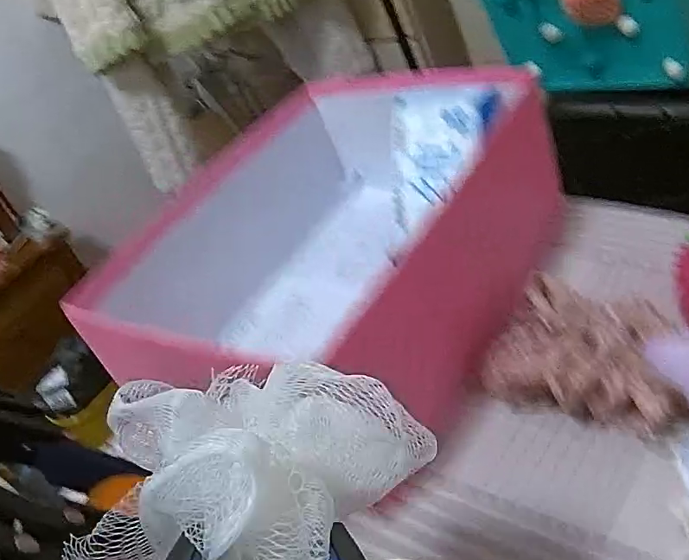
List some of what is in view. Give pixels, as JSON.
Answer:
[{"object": "white mesh pouf", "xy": [270, 454]}]

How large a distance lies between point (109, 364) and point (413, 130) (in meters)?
0.262

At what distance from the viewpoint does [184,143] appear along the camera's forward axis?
1.239m

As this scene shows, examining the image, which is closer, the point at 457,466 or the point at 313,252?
the point at 457,466

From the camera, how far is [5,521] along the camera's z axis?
0.486 ft

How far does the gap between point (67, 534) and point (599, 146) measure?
2.988ft

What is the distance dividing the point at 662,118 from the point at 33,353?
50.35 inches

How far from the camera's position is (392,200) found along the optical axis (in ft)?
1.765

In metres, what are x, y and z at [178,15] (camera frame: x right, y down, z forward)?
(-0.285, -0.496, 1.093)

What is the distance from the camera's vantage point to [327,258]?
505mm

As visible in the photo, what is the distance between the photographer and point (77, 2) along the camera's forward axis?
998mm

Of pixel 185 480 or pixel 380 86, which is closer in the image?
pixel 185 480

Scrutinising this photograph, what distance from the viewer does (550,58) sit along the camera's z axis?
35.34 inches

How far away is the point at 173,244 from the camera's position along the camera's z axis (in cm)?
43.0

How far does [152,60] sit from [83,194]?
660 mm

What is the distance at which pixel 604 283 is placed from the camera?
38.8 cm

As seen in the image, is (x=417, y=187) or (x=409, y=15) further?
(x=409, y=15)

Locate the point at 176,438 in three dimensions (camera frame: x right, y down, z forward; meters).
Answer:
(-0.041, 0.038, 0.150)
